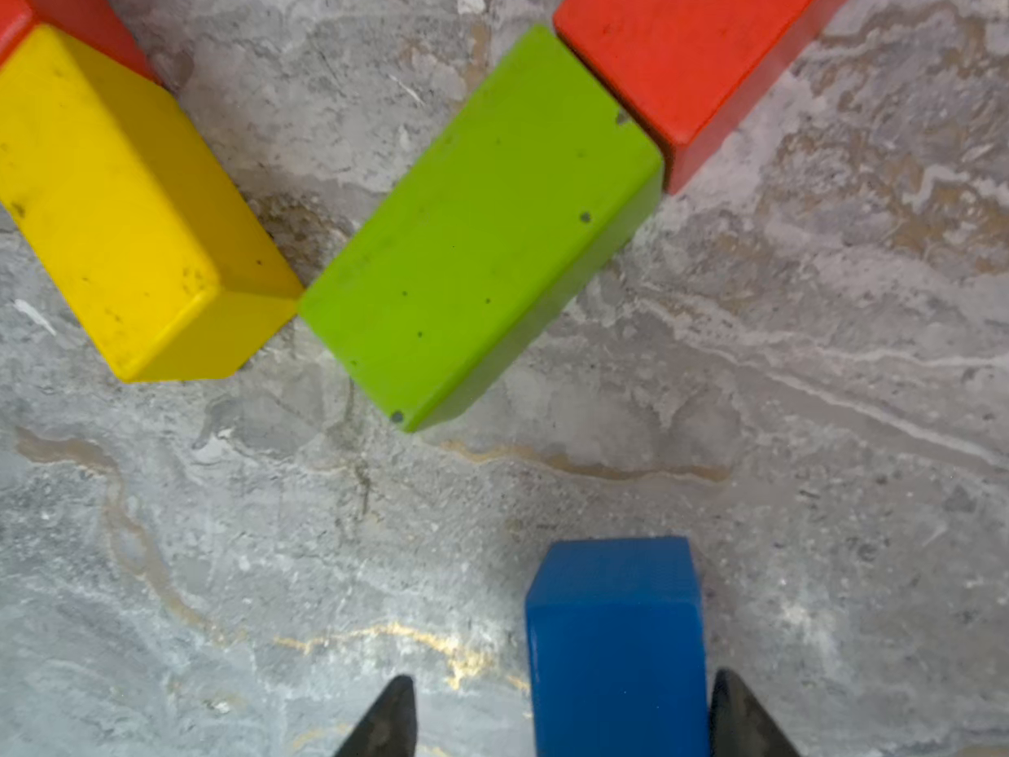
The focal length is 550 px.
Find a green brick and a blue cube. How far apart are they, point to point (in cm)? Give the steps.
Green brick: pixel (487, 227), depth ~ 9.3 cm
Blue cube: pixel (616, 657), depth ~ 9.0 cm
Gap across the image ~ 7.0 cm
Depth gap = 9.3 - 9.0 = 0.3 cm
Total distance = sqrt(gap across the image**2 + depth gap**2) = sqrt(7.0**2 + 0.3**2) = 7.0 cm
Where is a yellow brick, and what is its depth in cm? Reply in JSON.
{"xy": [112, 209], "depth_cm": 10.2}
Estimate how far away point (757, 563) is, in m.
0.116
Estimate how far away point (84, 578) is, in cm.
14.1
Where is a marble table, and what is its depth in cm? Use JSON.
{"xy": [1001, 422], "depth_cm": 10.8}
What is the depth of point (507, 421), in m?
0.122
